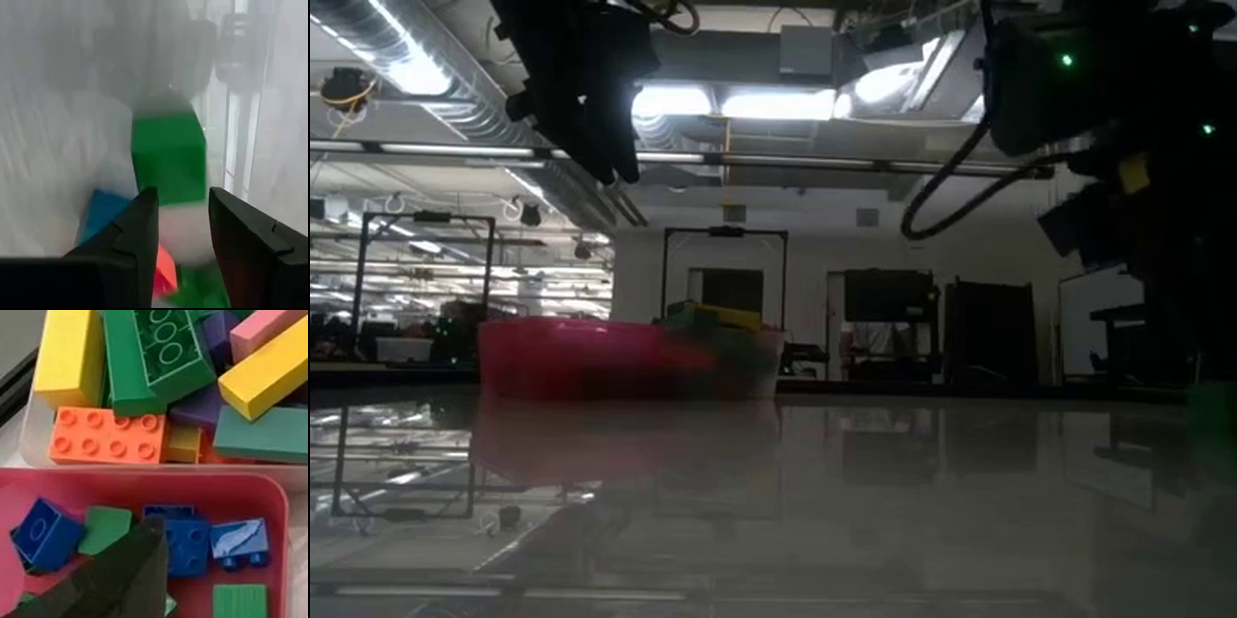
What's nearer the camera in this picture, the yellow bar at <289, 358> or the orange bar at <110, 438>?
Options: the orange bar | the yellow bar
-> the yellow bar
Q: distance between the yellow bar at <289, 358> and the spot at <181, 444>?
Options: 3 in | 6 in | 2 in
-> 3 in
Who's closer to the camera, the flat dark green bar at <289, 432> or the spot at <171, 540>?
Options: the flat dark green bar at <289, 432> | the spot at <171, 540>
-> the flat dark green bar at <289, 432>
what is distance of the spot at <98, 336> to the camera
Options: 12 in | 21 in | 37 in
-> 12 in
